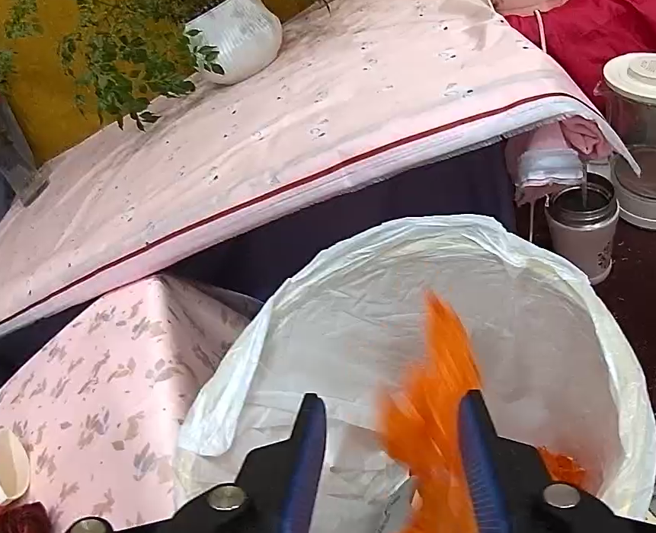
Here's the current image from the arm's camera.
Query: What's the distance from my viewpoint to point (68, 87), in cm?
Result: 105.1 centimeters.
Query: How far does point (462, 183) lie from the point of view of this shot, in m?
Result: 0.561 meters.
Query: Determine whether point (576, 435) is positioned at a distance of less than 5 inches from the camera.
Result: No.
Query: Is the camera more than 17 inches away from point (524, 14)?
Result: Yes.
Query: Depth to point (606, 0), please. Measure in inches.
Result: 20.8 inches.
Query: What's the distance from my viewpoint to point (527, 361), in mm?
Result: 292 millimeters.
